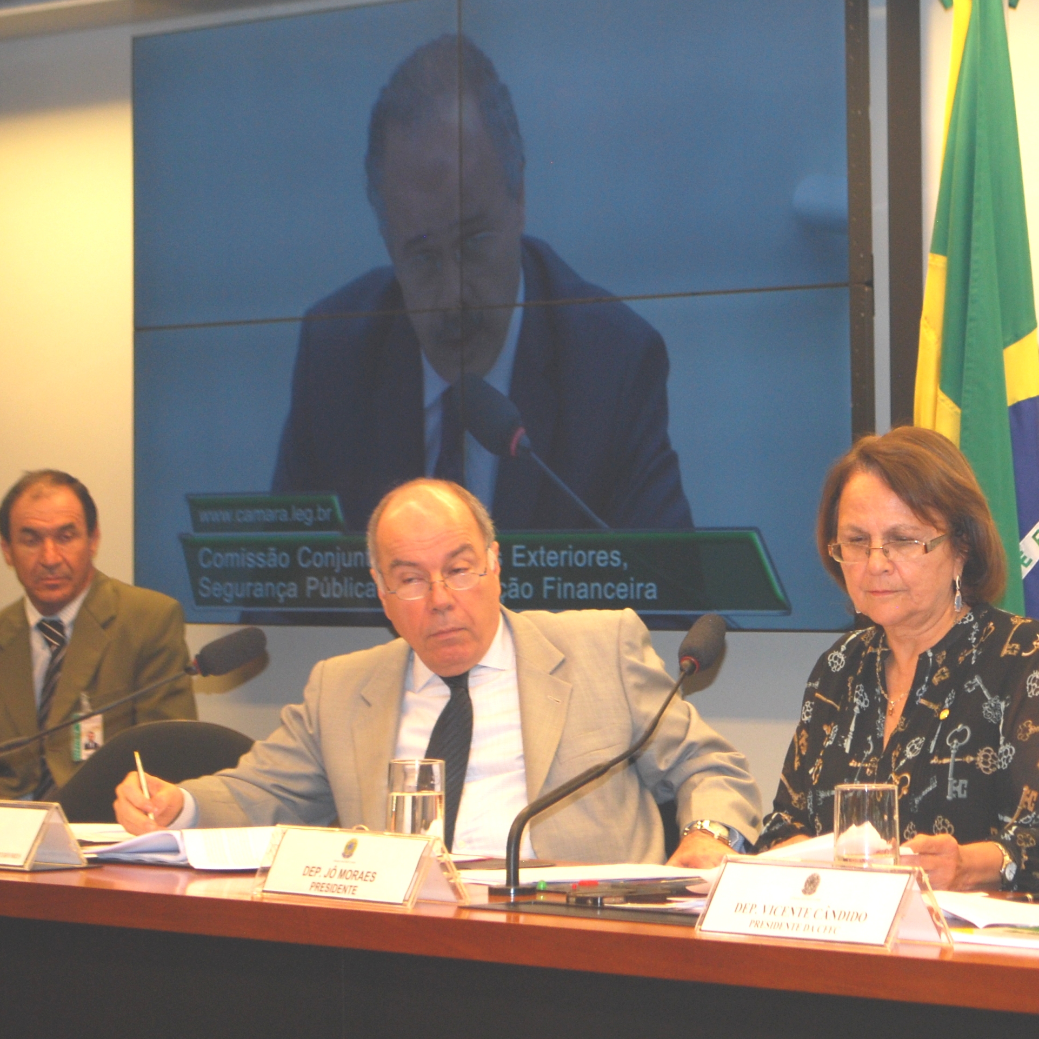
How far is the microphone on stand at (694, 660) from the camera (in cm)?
543.8
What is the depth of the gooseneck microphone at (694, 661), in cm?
543.8
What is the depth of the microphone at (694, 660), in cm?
543.8
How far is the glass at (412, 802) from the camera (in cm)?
565.8
